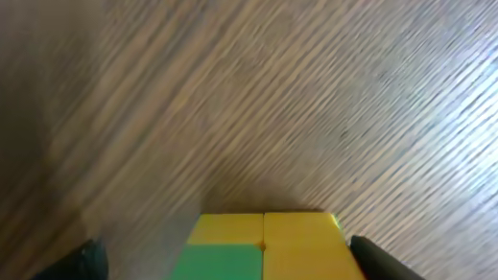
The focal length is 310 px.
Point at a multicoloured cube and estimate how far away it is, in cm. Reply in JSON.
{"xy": [300, 256], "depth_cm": 8.3}
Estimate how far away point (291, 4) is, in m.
0.10
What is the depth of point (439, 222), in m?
0.11
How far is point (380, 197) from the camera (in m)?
0.11
